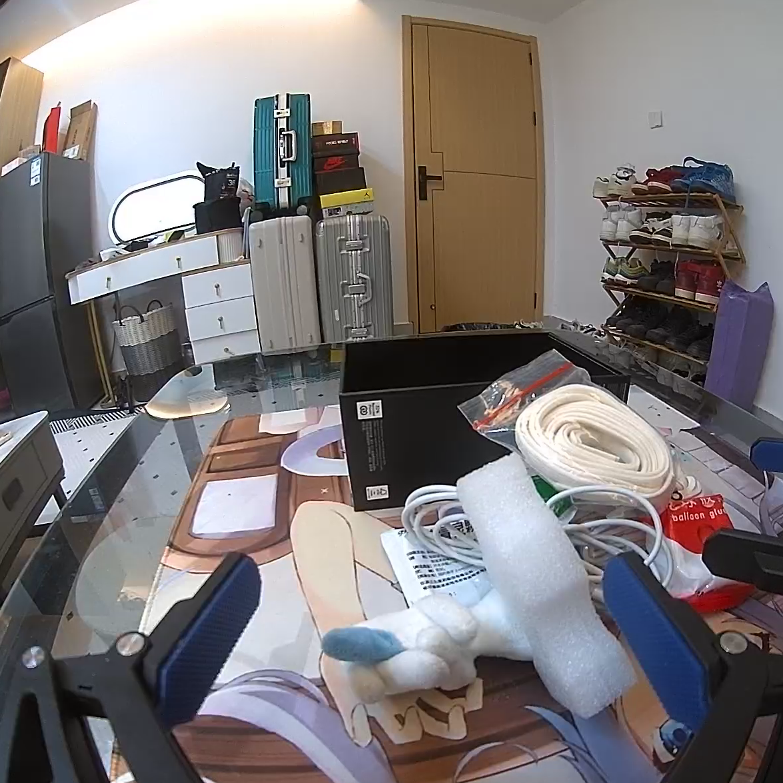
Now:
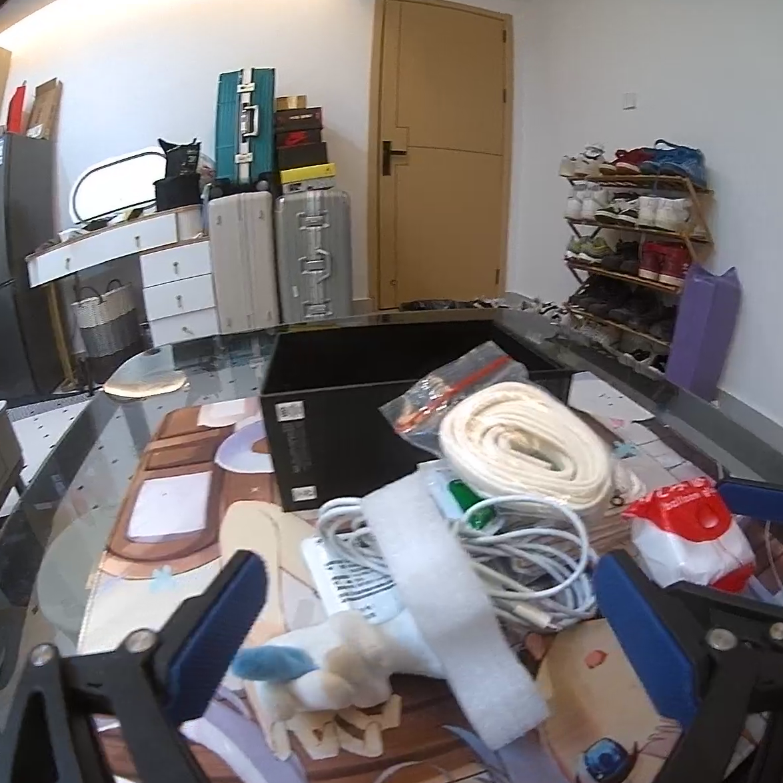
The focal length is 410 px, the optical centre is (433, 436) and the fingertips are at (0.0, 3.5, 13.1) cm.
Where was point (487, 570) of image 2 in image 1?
[575, 549]
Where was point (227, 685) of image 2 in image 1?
[304, 672]
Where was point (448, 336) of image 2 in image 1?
[511, 346]
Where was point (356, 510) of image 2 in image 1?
[445, 497]
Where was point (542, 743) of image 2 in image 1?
[620, 721]
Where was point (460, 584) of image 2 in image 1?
[558, 555]
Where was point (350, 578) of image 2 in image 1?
[432, 568]
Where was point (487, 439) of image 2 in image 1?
[560, 435]
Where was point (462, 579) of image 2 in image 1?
[559, 551]
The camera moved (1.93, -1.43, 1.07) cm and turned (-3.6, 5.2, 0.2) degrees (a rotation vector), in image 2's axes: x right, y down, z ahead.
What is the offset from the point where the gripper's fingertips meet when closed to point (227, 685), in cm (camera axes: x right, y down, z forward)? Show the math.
Match in image 1: (304, 672)
Lens distortion: too large to triangulate
Depth by eye ≈ 12.7 cm
Right of the camera ≈ -8.3 cm
Down from the camera ≈ 10.0 cm
From the fingertips = (right, down, depth) - fingertips = (-8.3, 10.0, 12.7) - (0.0, 3.5, 13.1) = (-8.3, 6.5, -0.4) cm
Would closing now pinch that exact spot? no
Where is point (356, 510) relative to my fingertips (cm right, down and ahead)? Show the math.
Match in image 1: (445, 497)
Lens distortion: small
Corrected for the turn = (445, 497) rotated by (3.6, -5.2, -0.2) degrees = (408, 471)
Parallax in x = 408 - 356 = 52 px
Pixels from centre = 408 - 433 = -25 px
Depth = (focal length × move right - pixels from centre × move ahead) / parallax = (410 × 1.93 - (-25) × 1.07) / 52 = (791.3 - (-26.75)) / 52 = 818.05 / 52 = 15.7 cm
Right of the camera = (x - centre x) × depth / focal length = (356 - 433) × 15.7 / 410 = -2.9 cm
Down from the camera = (y - centre y) × depth / focal length = (510 - 436) × 15.7 / 410 = 2.8 cm
From the fingertips = (right, down, depth) - fingertips = (-2.9, 2.8, 15.7) - (0.0, 3.5, 13.1) = (-2.9, -0.7, 2.6) cm
Would closing now pinch that exact spot? no
